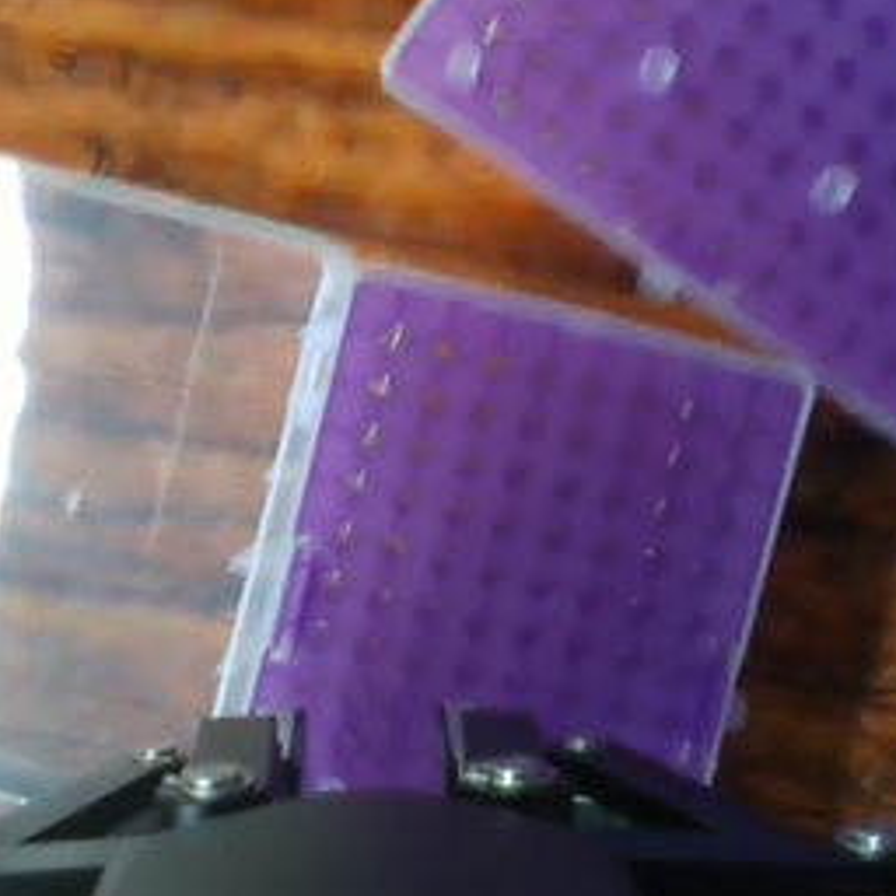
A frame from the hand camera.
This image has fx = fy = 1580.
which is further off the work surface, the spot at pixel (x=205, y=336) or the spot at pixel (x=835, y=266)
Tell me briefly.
The spot at pixel (x=835, y=266) is higher.

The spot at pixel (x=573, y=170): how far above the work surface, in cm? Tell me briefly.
It's 4.4 cm up.

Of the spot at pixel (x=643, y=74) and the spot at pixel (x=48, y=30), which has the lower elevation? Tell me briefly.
The spot at pixel (x=48, y=30) is lower.

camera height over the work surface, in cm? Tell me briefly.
It's 31.2 cm up.

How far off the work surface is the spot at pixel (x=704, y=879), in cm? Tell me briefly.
Its height is 19.4 cm.

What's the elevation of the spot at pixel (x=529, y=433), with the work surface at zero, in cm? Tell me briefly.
Its height is 4.4 cm.

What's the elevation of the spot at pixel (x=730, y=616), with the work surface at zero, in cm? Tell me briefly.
It's 4.4 cm up.

